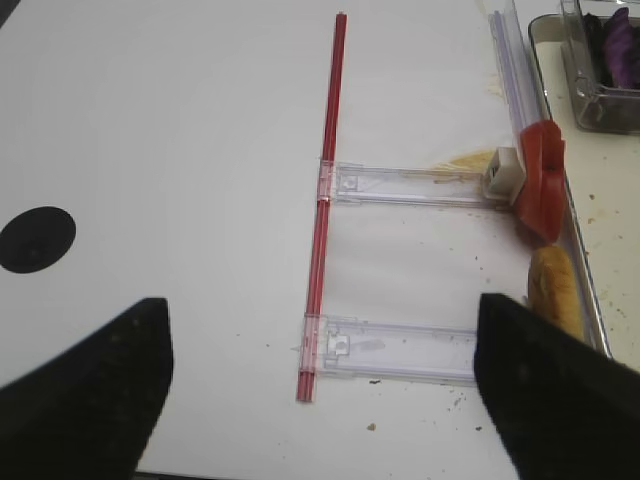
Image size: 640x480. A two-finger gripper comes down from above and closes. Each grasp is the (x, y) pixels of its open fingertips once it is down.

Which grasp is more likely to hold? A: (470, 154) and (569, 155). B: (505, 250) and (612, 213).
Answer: A

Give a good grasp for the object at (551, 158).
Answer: [[476, 190], [581, 159]]

